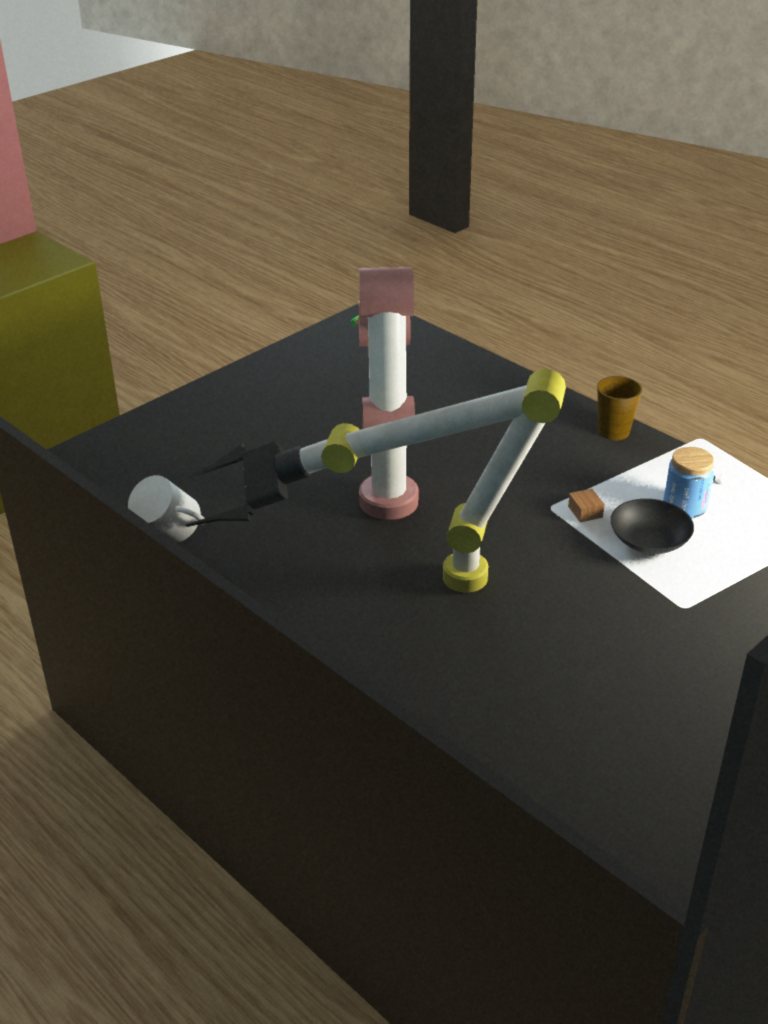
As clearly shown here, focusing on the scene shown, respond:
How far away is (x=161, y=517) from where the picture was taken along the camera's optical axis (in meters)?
2.139

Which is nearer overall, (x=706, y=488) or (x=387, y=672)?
(x=387, y=672)

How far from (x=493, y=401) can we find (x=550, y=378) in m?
0.095

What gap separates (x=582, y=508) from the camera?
224.9cm

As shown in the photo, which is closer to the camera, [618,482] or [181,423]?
[618,482]

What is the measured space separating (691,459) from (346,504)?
62.6cm

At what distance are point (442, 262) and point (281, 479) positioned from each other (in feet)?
8.646

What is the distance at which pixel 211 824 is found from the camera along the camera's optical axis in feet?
7.895

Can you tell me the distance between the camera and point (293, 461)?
2.092 m

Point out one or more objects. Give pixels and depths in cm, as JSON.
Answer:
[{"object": "cup", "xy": [617, 406], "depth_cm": 241.6}, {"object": "jar", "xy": [690, 480], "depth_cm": 221.4}]

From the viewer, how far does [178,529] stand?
2.184 m

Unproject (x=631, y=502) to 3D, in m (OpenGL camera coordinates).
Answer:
(0.444, 0.017, -2.254)

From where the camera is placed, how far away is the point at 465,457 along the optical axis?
7.980 ft

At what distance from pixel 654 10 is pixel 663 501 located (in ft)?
12.137

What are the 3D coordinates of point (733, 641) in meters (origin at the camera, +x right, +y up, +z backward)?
(0.561, -0.208, -2.016)

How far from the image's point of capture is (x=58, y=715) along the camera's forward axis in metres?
2.794

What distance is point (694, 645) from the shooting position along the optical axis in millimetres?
2010

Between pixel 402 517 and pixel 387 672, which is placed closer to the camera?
pixel 387 672
